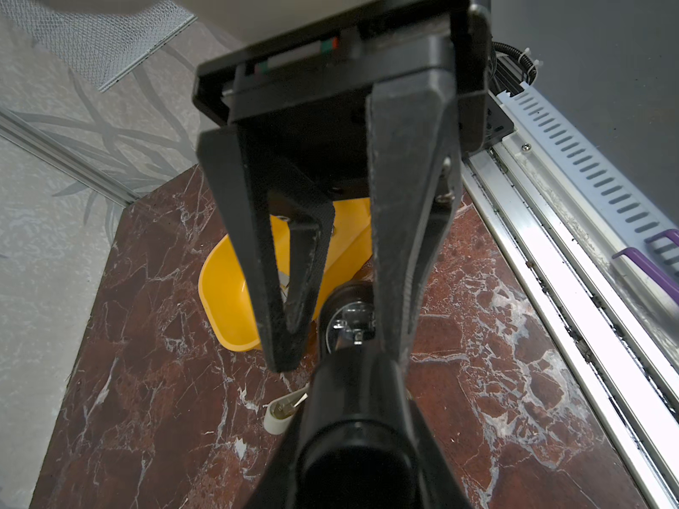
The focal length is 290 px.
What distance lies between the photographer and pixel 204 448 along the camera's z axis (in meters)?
0.35

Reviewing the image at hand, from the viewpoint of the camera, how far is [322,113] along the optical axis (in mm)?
88

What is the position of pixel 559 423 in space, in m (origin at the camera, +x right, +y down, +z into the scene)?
(0.173, 0.124, 0.211)

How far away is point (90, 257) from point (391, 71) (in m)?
0.83

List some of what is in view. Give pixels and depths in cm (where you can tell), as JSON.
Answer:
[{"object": "cream-white block", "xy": [279, 416]}, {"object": "black stapler", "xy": [352, 441], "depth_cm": 5.7}]

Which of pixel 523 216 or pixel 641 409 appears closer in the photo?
pixel 641 409

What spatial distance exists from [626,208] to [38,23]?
867 millimetres

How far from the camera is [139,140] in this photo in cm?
70.6

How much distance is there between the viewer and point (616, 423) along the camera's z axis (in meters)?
0.20

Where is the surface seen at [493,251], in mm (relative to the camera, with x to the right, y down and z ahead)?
(164, -3, 290)

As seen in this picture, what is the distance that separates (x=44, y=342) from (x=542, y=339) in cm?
78.1

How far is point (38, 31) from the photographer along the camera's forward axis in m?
0.52

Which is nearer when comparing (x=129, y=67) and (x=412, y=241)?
(x=412, y=241)

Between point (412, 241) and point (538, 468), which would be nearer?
point (412, 241)

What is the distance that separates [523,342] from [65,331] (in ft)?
2.53

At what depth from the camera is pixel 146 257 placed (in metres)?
0.60

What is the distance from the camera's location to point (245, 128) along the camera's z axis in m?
0.10

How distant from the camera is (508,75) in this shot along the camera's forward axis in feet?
1.24
